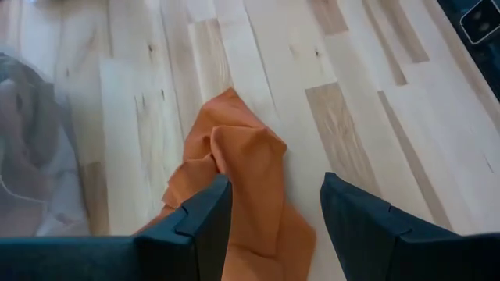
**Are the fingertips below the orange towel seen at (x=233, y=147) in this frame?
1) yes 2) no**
1)

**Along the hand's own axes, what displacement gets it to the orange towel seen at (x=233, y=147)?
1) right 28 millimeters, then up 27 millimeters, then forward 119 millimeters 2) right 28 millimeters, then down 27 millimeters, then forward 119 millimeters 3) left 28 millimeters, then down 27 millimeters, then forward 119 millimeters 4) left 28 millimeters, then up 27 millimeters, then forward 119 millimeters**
3)

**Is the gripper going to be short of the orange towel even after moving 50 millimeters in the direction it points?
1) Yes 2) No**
1)

